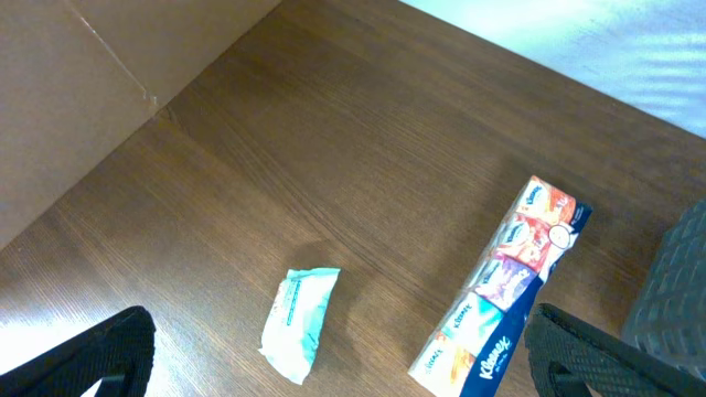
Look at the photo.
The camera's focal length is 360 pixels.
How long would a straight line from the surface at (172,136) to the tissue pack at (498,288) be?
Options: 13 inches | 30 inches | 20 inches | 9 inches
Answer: 20 inches
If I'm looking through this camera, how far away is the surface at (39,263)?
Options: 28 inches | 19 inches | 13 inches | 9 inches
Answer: 19 inches
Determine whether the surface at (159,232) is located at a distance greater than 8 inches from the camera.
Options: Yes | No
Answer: Yes
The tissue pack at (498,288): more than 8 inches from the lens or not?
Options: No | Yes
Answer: Yes
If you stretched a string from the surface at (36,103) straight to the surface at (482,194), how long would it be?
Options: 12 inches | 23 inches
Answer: 23 inches
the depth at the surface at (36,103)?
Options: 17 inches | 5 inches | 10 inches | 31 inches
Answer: 17 inches
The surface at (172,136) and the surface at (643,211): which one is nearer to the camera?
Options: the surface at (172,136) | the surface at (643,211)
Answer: the surface at (643,211)
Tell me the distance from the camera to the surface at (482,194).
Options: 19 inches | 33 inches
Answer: 19 inches
